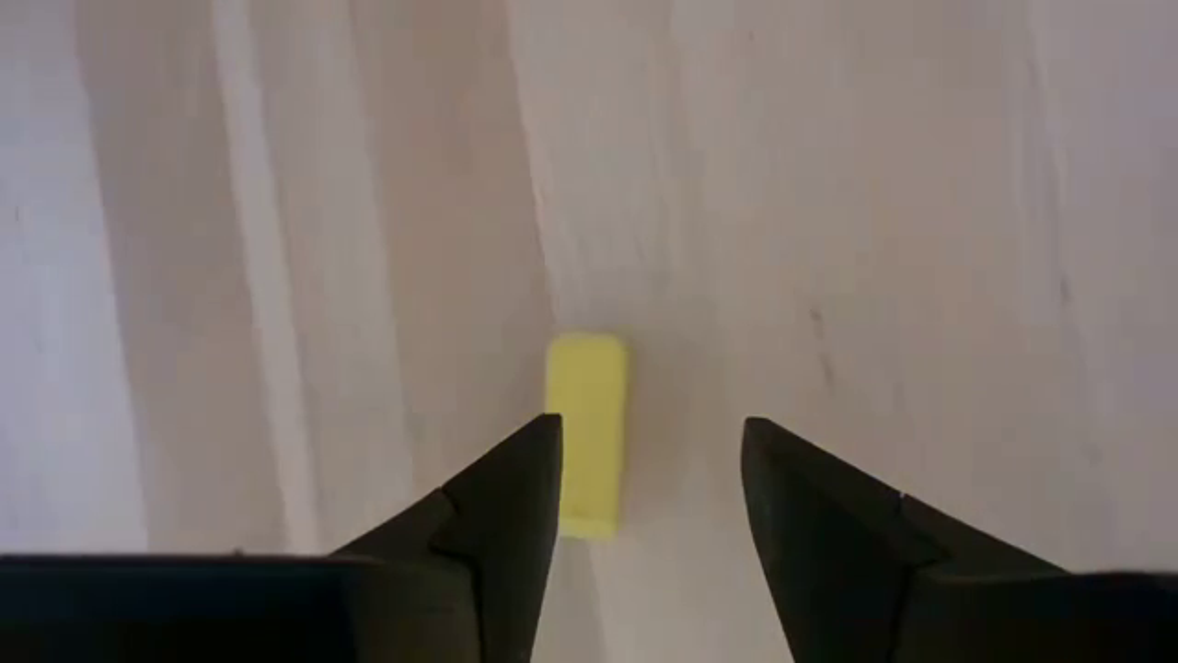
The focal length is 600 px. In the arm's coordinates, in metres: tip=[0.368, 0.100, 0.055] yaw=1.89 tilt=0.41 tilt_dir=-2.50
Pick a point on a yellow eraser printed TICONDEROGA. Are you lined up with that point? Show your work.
Yellow eraser printed TICONDEROGA: at (586, 356)
Spot straight below the gripper: (661, 412)
Offset right in the picture: about -0.020 m
Offset up in the picture: about 0.016 m
Picture right, in the arm's axes = (cos(yaw), sin(yaw)) = (cos(1.89), sin(1.89)) = (-0.314, 0.949)
Picture up, in the arm's axes = (-sin(yaw), cos(yaw)) = (-0.949, -0.314)
Move = offset right * picture right + offset up * picture up = -0.020 * (-0.314, 0.949) + 0.016 * (-0.949, -0.314) = (-0.009, -0.024) m
Target = tip + move = (0.368, 0.100) + (-0.009, -0.024) = (0.359, 0.076) m
Distance to move = sqrt((-0.009)^2 + (-0.024)^2) = 0.026 m
Lined up (within 0.02 m)? 0.026 >= 0.02, so no
